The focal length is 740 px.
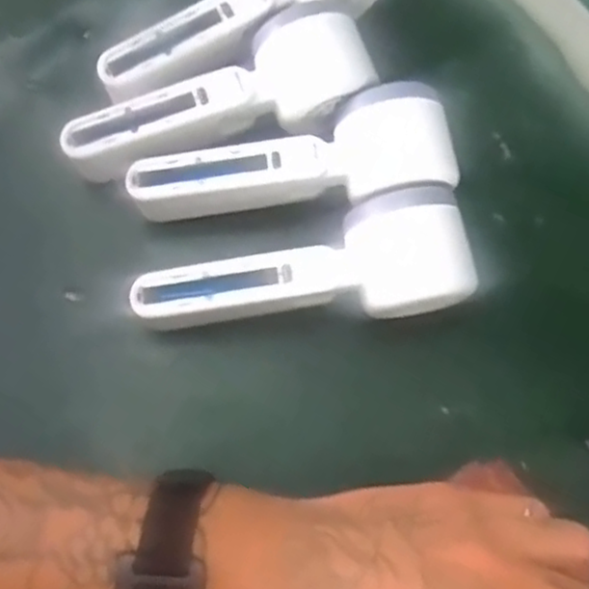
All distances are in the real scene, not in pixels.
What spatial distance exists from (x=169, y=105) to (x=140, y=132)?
0.068ft

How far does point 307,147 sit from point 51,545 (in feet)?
0.70

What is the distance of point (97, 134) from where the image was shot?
0.37 meters

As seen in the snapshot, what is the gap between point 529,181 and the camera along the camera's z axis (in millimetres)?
417

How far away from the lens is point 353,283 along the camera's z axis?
364 mm

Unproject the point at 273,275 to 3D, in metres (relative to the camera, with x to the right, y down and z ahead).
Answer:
(-0.010, -0.009, 0.352)

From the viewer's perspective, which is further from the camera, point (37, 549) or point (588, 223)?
point (588, 223)

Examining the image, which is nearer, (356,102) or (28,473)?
(28,473)

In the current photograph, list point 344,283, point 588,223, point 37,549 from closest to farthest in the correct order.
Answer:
point 37,549 < point 344,283 < point 588,223

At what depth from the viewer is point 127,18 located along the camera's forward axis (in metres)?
0.43

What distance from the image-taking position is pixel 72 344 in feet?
1.24

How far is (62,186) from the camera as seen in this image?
39.6cm

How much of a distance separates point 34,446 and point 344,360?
0.16m

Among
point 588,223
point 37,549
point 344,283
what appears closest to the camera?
point 37,549

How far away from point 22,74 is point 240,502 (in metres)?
0.27

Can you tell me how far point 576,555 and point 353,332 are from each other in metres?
0.14

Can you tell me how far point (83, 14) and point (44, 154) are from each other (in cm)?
8.8

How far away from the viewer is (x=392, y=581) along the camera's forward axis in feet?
0.91

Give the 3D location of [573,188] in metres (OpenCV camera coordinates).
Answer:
(0.153, -0.059, 0.409)

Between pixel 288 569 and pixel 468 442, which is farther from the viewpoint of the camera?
pixel 468 442

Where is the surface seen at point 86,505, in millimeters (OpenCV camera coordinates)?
(-84, 85, 300)

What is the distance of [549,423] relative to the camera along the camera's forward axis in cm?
38.9

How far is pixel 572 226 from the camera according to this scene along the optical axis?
404mm
